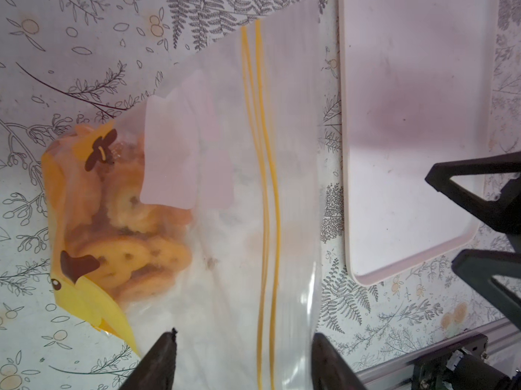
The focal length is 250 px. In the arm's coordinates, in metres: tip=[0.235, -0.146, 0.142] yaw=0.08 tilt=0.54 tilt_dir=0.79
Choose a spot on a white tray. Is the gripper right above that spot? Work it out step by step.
White tray: at (416, 23)
Where the gripper would land: (182, 245)
Offset right in the picture ~ 0.274 m
Offset up in the picture ~ 0.218 m
Picture right, in the arm's axes = (cos(yaw), sin(yaw)) = (cos(0.08), sin(0.08)) = (0.997, 0.080)
Picture up, in the arm's axes = (-sin(yaw), cos(yaw)) = (-0.080, 0.997)
Move = offset right * picture right + offset up * picture up = 0.274 * (0.997, 0.080) + 0.218 * (-0.080, 0.997) = (0.256, 0.239) m
Goal = tip + move = (0.235, -0.146) + (0.256, 0.239) = (0.491, 0.093) m
Length of the move = sqrt(0.256**2 + 0.239**2) = 0.350 m
Lined up (within 0.02 m)? 0.350 >= 0.02, so no
